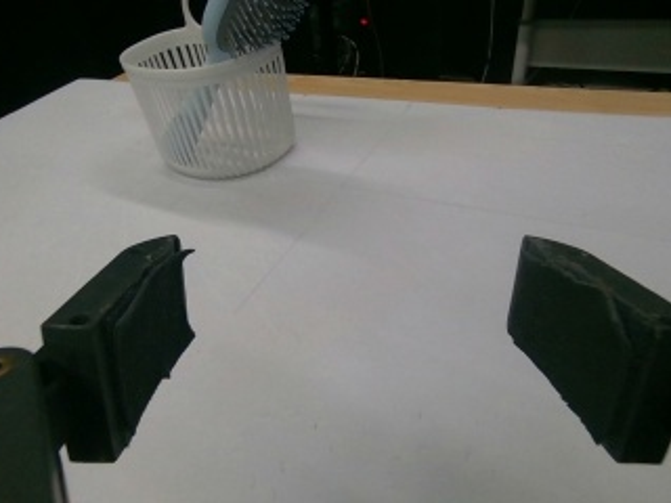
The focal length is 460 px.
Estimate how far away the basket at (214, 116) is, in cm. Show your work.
True size ≈ 11.9 cm
Edges: (144, 119), (281, 59)
Size in pixels = sqrt((281 - 144)^2 + (119 - 59)^2) = 150 px
Depth = focal length * true size / size in pixels = 460 * 11.9 / 150 = 36.5 cm
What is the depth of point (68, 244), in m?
0.34
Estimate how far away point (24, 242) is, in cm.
34.9
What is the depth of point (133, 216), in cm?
35.3
